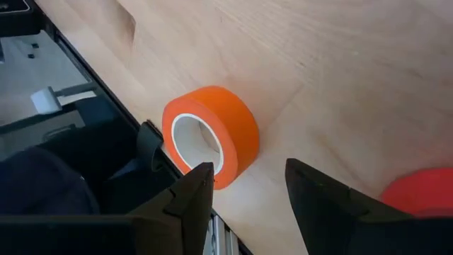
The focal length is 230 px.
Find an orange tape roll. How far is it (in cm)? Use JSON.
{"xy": [209, 110], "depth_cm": 12.1}
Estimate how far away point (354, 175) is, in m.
0.112
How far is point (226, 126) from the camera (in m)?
0.121
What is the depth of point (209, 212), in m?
0.092
